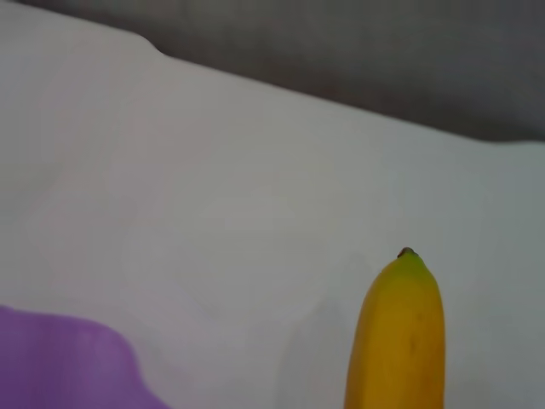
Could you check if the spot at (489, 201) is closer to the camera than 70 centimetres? yes
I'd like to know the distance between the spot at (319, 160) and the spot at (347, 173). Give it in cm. 2.6 centimetres
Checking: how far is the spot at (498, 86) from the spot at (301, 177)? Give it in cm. 17.7 centimetres
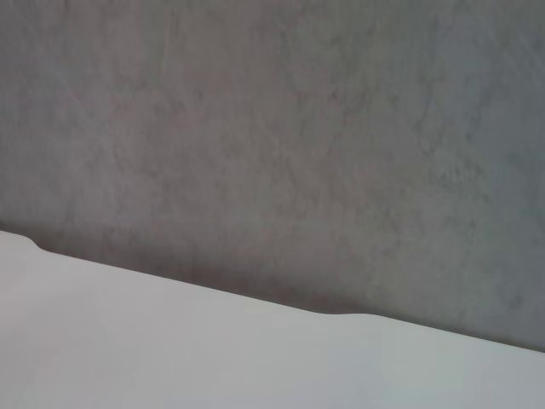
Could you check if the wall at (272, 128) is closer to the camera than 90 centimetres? yes
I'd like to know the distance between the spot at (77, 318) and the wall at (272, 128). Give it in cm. 24.2 centimetres
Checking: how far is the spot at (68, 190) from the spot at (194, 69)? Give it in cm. 21.3 centimetres
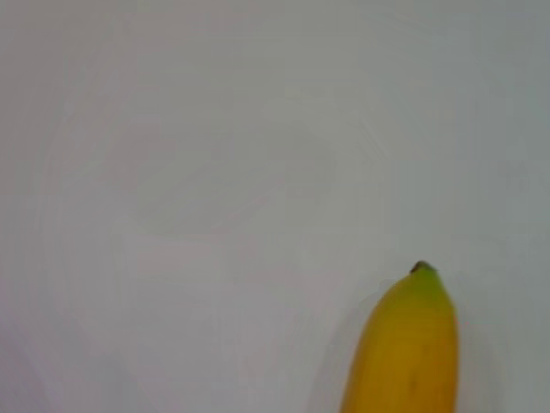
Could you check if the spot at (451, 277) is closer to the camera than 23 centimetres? no
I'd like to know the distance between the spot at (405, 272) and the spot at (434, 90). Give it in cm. 11.5 centimetres
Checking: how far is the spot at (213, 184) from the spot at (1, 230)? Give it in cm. 9.4 centimetres
